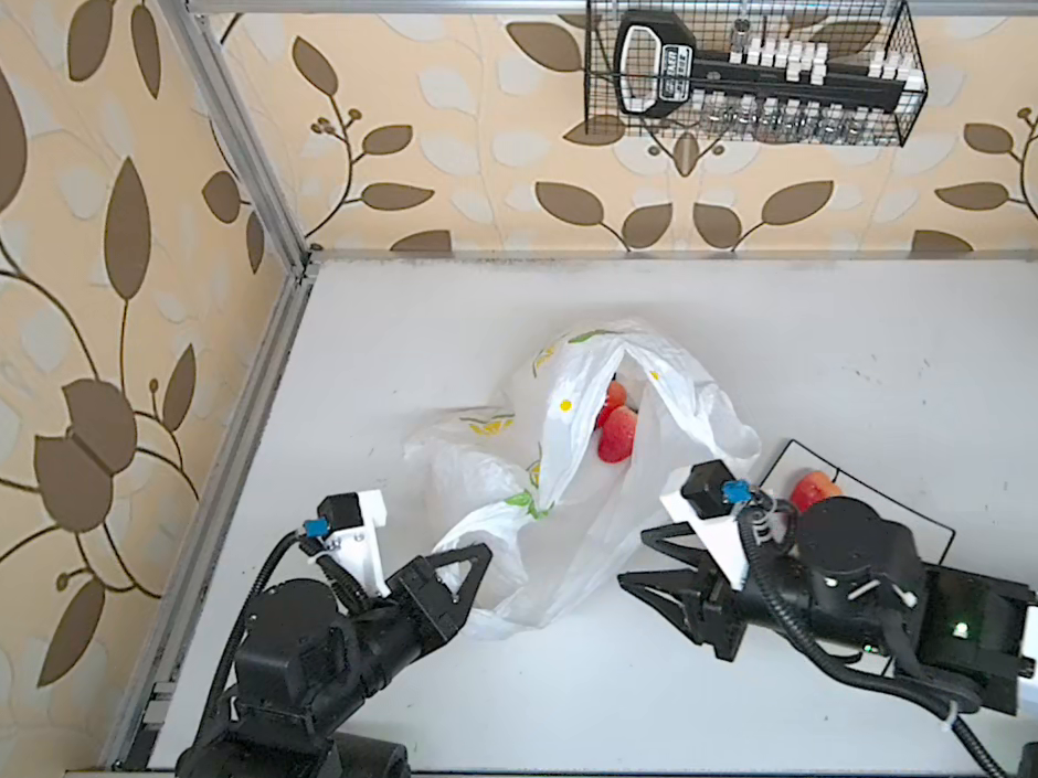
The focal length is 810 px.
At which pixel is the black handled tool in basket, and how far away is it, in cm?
(659, 68), 86.0 cm
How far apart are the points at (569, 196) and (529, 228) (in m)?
0.09
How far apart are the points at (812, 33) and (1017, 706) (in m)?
0.75
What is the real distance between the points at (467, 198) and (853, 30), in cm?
57.8
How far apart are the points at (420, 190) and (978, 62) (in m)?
0.77
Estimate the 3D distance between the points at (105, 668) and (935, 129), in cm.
117.0
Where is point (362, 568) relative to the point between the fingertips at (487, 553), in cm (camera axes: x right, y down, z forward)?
-8.5, -0.7, -7.4
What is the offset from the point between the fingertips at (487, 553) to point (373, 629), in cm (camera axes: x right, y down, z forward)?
-6.6, 2.8, -10.8
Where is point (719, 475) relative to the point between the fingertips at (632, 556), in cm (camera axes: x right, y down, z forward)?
6.1, -8.3, -9.6
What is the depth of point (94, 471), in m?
0.83
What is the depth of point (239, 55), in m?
1.02
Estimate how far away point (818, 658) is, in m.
0.46
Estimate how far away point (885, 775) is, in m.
0.79
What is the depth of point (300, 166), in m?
1.16
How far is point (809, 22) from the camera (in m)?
0.95
